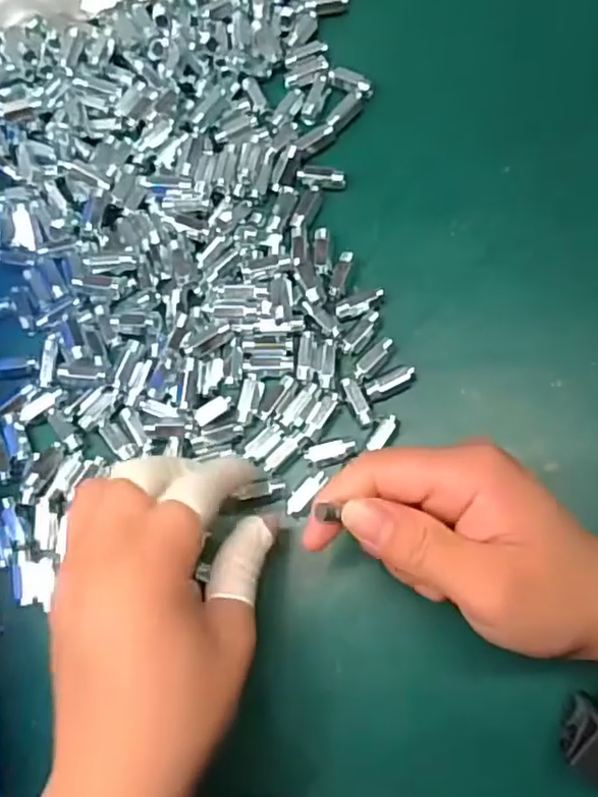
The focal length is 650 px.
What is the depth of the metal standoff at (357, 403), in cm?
34.2
